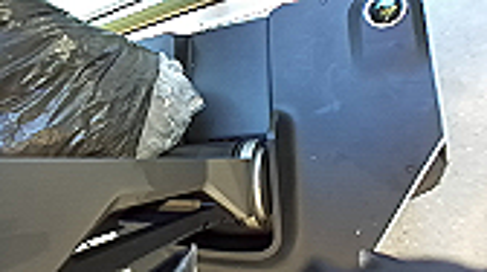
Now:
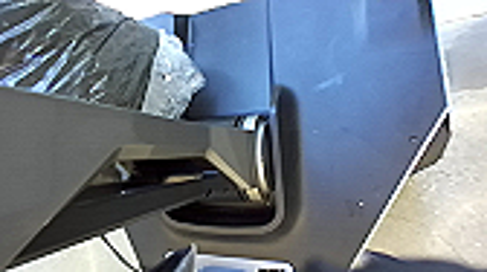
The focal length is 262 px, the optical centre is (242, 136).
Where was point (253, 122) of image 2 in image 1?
[250, 151]
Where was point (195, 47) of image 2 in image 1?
[195, 67]
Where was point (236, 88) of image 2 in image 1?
[236, 111]
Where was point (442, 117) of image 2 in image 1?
[439, 146]
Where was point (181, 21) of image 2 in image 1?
[181, 41]
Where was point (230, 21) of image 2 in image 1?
[230, 45]
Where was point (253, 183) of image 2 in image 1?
[250, 212]
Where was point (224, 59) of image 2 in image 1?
[225, 82]
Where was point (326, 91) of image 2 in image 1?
[325, 117]
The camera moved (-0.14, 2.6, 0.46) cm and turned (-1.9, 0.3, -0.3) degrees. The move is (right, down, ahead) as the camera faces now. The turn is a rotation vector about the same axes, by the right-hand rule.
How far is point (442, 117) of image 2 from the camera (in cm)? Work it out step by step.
Same point in image 1: (439, 146)
Lens distortion: small
Without the rotation = (439, 146) rotated by (1.9, -0.3, 0.3) degrees = (437, 138)
Shift in y = 138 - 117 = 21 px
Pixels from centre = 138 - 136 = 2 px
Depth = (focal length * move down - pixels from centre * move ahead) / shift = (262 * 2.6 - 2 * 0.46) / 21 = (681.2 - 0.92) / 21 = 680.28 / 21 = 32.4 cm
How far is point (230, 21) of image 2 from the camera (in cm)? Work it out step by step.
Same point in image 1: (230, 45)
Lens distortion: small
Without the rotation = (230, 45) rotated by (1.9, -0.3, 0.3) degrees = (229, 35)
Shift in y = 35 - 21 = 14 px
Pixels from centre = 35 - 136 = -101 px
Depth = (focal length * move down - pixels from centre * move ahead) / shift = (262 * 2.6 - (-101) * 0.46) / 14 = (681.2 - (-46.46)) / 14 = 727.66 / 14 = 52.0 cm
